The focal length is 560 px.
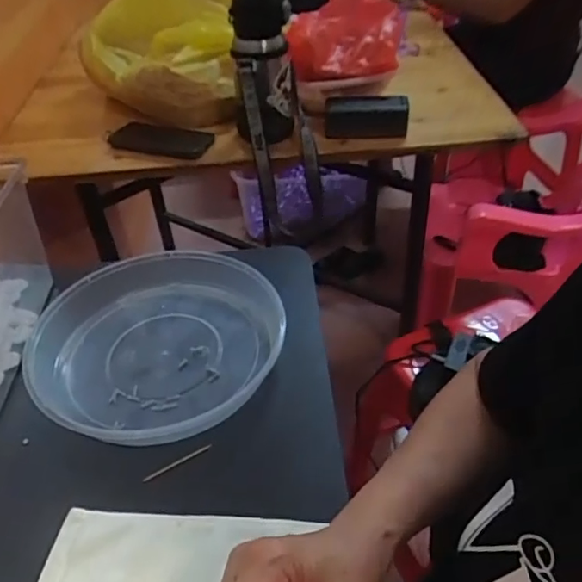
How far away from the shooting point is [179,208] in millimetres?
2096

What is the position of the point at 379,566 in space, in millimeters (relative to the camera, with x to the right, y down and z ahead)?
(52, 161, 327)

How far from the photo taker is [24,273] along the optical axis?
645 millimetres

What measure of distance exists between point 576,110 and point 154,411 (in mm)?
1439

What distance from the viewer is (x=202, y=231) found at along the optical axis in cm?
176.1

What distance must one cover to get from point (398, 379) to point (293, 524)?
1.746 ft

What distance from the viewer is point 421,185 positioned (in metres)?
1.219

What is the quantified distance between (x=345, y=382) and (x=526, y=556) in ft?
4.005

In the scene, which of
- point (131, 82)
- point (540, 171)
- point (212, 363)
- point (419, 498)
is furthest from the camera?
point (540, 171)

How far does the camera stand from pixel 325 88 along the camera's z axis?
923 millimetres

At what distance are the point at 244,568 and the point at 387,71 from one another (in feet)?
2.793

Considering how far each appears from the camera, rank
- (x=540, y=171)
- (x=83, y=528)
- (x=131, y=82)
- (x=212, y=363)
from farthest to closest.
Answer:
(x=540, y=171), (x=131, y=82), (x=212, y=363), (x=83, y=528)

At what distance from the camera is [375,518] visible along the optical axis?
353mm

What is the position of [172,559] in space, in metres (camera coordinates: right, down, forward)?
(-0.083, 0.189, 0.394)

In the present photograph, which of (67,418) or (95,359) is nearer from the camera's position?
(67,418)

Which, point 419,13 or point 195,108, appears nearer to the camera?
point 195,108

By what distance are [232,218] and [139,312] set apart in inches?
64.75

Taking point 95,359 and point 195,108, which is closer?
point 95,359

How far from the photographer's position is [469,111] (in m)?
1.014

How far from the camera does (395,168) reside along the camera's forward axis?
1.159m

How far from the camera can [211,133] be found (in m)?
0.935

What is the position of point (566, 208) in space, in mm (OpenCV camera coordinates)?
(709, -211, 1438)

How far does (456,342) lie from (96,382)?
21.58 inches
